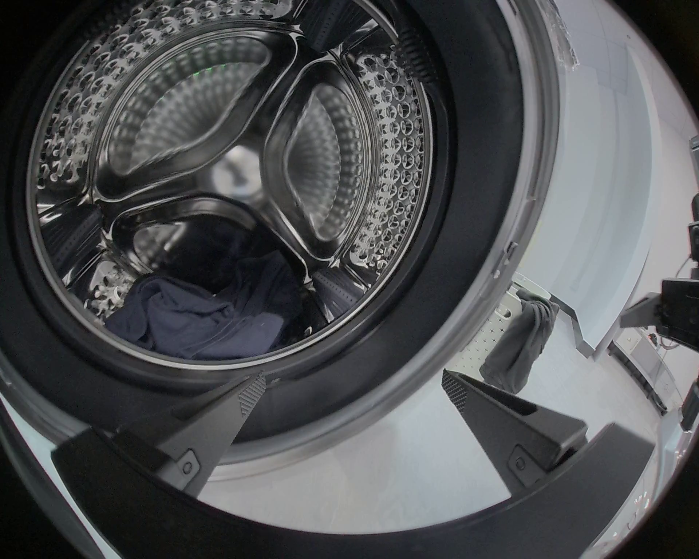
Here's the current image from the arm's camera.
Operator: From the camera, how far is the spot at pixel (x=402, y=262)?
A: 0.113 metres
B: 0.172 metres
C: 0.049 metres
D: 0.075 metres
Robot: B
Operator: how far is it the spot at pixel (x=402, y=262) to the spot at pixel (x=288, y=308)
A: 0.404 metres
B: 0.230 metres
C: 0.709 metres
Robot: B
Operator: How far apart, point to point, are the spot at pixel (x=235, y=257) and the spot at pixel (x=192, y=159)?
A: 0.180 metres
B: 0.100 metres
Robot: A
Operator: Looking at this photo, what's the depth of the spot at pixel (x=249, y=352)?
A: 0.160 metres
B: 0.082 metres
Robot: A
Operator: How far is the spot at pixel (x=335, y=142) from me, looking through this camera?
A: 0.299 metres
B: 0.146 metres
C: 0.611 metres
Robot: A
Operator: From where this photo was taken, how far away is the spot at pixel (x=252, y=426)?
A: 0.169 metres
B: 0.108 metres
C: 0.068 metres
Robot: B
